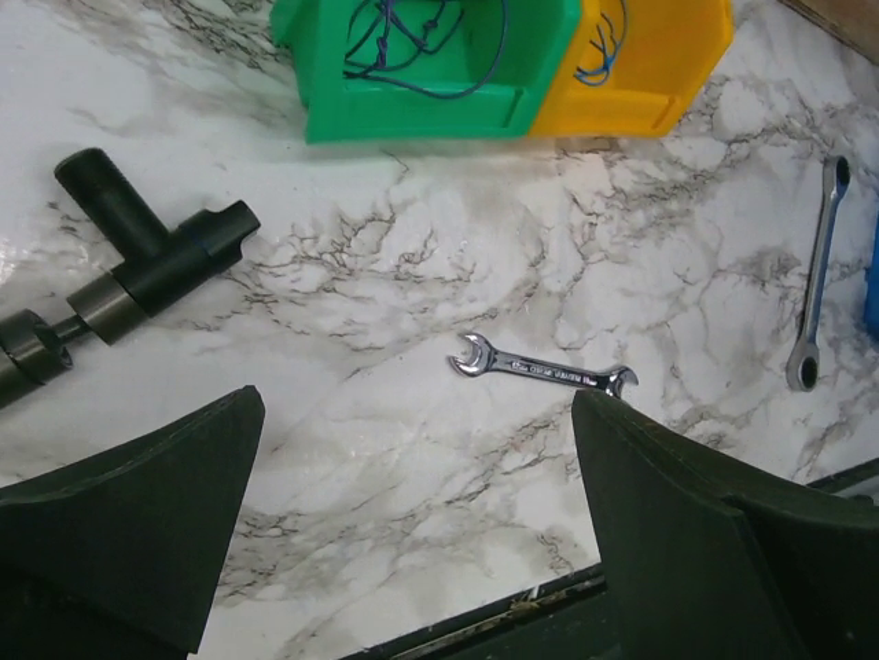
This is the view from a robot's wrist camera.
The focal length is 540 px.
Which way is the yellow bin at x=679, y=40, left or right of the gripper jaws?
right
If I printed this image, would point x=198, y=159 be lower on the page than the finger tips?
no
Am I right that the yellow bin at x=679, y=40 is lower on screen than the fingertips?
no
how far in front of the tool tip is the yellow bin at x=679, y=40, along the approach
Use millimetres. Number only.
247
